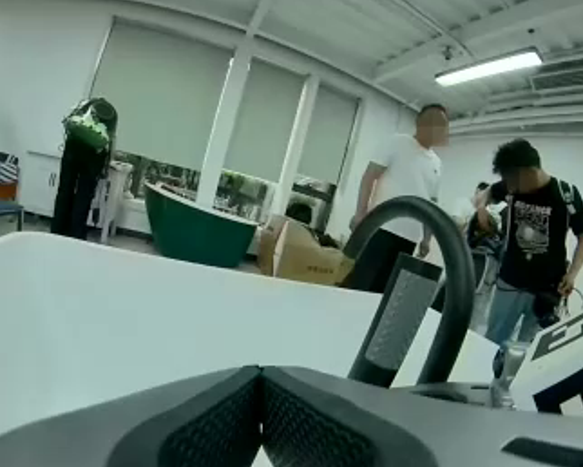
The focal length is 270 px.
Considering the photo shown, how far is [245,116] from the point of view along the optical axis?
10.415ft

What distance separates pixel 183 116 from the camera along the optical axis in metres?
2.933

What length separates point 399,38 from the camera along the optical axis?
8.371 feet

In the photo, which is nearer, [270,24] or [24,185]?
[24,185]

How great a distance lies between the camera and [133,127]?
273.0 centimetres

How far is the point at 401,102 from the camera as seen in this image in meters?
3.809

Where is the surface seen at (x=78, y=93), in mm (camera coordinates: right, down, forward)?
(-2349, -1618, 2335)

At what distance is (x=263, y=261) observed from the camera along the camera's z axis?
9.863 feet

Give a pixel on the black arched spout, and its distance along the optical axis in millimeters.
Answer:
(444, 236), 224 millimeters

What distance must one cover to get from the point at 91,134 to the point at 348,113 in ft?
10.661

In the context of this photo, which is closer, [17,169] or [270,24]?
[17,169]

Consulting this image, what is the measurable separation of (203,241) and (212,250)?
0.457 ft

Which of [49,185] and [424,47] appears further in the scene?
[424,47]

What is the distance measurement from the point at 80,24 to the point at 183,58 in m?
1.331

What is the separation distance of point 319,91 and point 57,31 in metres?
3.371

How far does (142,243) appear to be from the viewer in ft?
8.597

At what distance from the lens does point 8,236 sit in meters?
0.478

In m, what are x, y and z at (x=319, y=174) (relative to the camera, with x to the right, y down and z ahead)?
(0.393, -0.809, 3.730)
